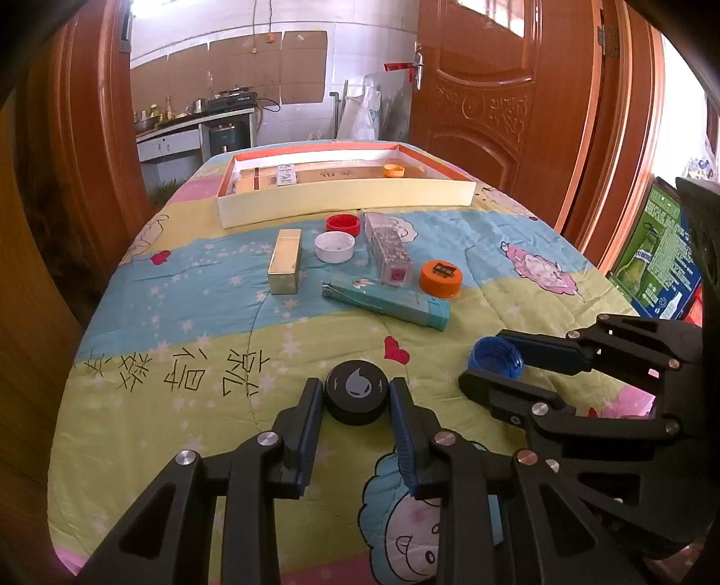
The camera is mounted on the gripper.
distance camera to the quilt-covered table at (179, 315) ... 15.4 centimeters
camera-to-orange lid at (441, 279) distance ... 17.5 centimeters
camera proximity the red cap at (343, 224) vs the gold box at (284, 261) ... the gold box
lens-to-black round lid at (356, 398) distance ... 11.4 centimeters
